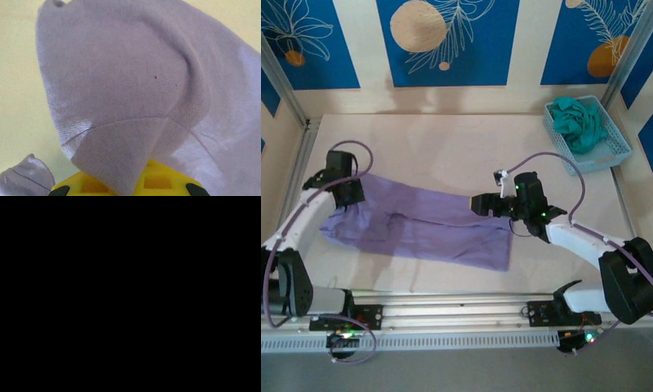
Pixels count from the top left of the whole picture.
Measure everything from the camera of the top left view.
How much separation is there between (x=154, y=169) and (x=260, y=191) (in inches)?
6.43

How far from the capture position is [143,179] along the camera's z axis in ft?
0.228

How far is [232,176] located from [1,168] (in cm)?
25.2

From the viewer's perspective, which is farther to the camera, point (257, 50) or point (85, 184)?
point (257, 50)

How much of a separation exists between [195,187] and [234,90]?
12.9cm

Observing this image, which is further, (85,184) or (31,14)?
(31,14)

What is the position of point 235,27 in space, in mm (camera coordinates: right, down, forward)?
(121, -80, 207)

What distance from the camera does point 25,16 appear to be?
0.710 ft

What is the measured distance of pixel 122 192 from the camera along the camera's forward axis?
0.187 ft

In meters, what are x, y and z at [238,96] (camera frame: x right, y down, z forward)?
(0.099, -0.001, 0.164)

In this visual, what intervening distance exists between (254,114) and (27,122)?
9.50 inches

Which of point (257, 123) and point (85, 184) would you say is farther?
point (257, 123)

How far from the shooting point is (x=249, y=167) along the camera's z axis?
0.173 metres

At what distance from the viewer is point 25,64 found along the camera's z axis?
0.212 meters

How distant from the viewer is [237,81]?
16.4cm

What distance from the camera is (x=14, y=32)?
0.706 ft

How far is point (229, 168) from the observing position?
0.168 m

